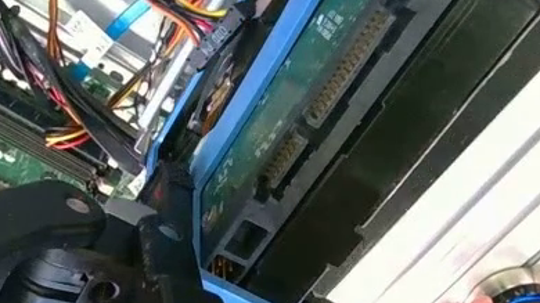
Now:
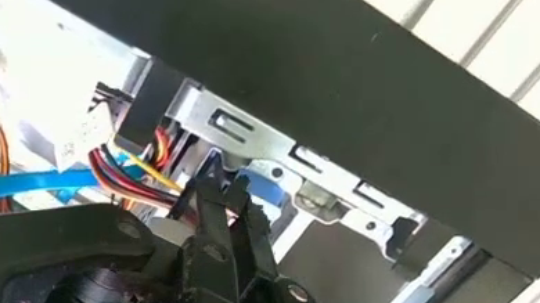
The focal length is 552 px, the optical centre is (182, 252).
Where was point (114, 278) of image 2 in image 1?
moved
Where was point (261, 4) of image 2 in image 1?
out of view
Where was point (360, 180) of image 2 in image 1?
out of view
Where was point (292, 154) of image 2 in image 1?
out of view
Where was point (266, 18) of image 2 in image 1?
out of view
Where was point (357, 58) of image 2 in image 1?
out of view
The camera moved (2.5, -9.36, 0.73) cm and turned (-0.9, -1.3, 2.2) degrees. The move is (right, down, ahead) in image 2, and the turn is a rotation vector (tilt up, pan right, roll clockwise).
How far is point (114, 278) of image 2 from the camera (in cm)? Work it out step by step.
Match in image 1: it moved, so can't triangulate
Estimated depth ≈ 10.7 cm
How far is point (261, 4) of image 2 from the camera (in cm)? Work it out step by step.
Match in image 1: out of view, so can't triangulate
Estimated depth ≈ 12.6 cm
